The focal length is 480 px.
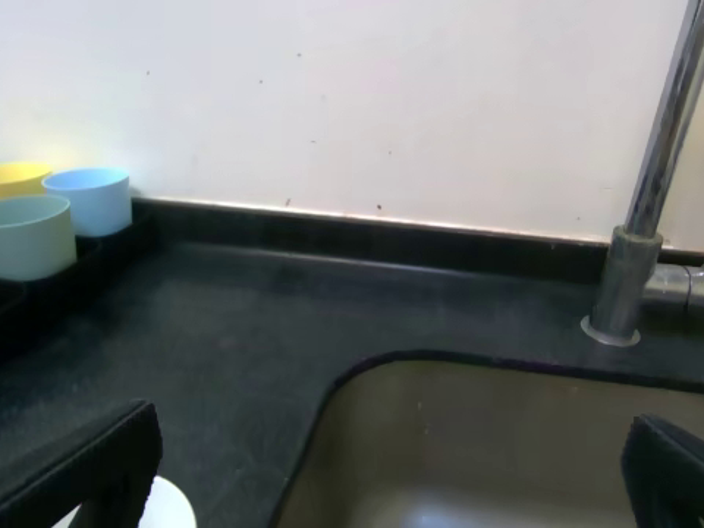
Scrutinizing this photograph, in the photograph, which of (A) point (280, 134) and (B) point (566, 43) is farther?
(A) point (280, 134)

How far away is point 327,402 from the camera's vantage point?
1.073 feet

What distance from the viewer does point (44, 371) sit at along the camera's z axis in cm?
36.5

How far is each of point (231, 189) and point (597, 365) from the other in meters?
0.413

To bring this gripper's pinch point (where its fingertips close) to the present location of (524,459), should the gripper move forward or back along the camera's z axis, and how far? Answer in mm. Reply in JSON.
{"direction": "forward", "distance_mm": 193}

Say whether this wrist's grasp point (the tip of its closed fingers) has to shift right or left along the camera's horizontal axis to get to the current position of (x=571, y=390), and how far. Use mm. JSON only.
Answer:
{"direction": "right", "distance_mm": 152}

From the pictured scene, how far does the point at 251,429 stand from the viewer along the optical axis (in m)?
0.308

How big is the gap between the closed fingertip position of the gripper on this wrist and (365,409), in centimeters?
24.3

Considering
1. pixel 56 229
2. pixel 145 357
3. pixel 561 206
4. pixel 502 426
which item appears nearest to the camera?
pixel 502 426

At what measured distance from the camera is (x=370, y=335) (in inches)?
15.57

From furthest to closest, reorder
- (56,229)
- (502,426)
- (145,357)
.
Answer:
(56,229) → (145,357) → (502,426)

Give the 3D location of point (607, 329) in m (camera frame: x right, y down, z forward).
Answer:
(0.212, 0.054, 0.379)

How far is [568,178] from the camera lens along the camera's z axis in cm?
46.2

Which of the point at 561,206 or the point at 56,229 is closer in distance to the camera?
the point at 56,229

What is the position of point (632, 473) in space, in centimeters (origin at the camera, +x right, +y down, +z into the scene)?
(5.5, 4.1, 8.9)

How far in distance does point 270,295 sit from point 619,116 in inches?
14.44

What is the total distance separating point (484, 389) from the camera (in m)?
0.344

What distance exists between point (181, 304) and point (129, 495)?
36.9 centimetres

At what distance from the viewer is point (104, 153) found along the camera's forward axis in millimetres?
570

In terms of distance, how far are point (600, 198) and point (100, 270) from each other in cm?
48.7

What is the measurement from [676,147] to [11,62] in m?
0.648

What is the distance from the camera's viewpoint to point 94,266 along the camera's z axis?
457mm

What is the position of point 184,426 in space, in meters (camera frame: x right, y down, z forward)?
(-0.105, 0.103, 0.313)

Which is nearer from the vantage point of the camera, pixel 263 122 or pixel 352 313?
pixel 352 313

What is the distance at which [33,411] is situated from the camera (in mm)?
330

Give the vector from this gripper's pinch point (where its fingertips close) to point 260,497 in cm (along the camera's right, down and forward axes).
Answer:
(-5.9, 9.5, 16.5)
